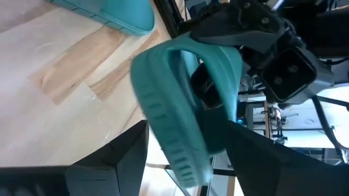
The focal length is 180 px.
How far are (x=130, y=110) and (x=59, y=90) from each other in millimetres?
123

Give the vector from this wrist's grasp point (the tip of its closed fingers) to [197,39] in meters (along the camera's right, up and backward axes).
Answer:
(0.008, 0.063, -0.030)

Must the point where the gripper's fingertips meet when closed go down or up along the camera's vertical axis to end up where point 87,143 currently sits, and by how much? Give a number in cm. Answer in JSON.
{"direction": "down", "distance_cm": 4.5}

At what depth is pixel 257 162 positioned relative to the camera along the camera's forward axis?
7.3cm

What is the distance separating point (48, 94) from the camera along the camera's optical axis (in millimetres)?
206

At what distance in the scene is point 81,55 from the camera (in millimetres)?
247

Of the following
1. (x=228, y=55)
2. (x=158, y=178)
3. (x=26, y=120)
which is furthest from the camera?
(x=158, y=178)

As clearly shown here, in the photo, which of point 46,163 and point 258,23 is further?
point 46,163

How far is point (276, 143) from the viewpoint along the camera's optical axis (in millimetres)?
76

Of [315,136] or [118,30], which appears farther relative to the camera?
[315,136]

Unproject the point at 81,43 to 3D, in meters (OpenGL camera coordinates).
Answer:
(-0.131, 0.075, -0.250)

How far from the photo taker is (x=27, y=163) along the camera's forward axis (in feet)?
0.59

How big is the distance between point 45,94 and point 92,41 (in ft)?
0.35

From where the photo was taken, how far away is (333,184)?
0.143ft

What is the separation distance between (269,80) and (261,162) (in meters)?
0.14

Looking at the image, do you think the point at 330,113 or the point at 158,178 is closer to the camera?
the point at 158,178

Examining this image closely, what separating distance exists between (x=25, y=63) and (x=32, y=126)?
69 millimetres

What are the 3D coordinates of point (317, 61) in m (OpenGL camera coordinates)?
(0.143, 0.035, -0.174)

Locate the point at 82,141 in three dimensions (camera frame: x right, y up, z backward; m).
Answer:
(-0.121, -0.060, -0.235)

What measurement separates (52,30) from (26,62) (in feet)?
0.17

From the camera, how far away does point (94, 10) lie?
24.0cm

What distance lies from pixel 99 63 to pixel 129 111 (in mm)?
94

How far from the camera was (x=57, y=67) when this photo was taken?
0.714 ft

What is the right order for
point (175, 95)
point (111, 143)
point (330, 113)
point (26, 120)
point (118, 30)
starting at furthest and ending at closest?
point (330, 113), point (118, 30), point (26, 120), point (175, 95), point (111, 143)

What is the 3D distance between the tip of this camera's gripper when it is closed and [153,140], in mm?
266

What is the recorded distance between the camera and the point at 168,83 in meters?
0.10

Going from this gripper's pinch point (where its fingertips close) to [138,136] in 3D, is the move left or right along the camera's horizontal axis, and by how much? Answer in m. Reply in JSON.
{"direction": "left", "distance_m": 0.026}
